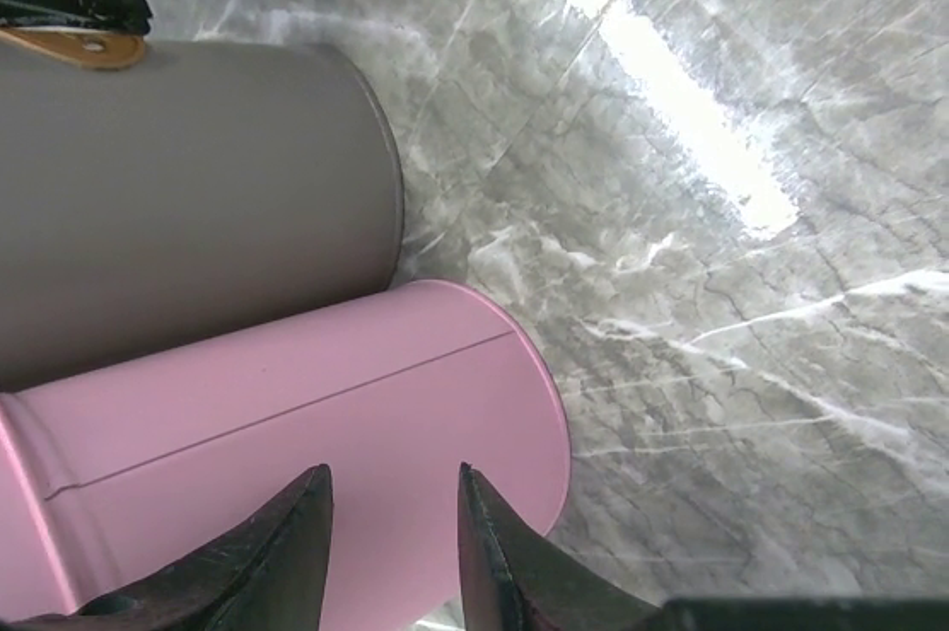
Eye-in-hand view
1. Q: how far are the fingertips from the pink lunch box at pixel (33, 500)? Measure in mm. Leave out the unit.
70
